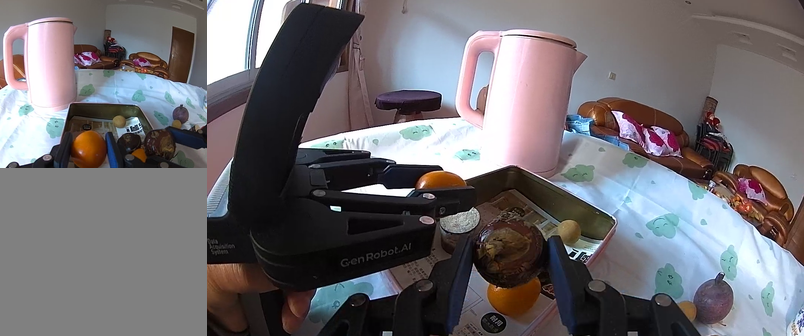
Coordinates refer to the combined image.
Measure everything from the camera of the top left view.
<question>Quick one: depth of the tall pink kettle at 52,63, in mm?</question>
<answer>241 millimeters</answer>
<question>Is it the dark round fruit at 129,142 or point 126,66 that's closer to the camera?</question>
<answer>The dark round fruit at 129,142</answer>
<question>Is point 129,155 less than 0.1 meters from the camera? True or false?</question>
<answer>True</answer>
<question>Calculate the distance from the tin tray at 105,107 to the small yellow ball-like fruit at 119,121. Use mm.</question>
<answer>43 millimeters</answer>
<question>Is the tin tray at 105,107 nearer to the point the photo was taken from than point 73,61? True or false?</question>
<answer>True</answer>
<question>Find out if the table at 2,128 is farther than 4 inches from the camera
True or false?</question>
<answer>True</answer>
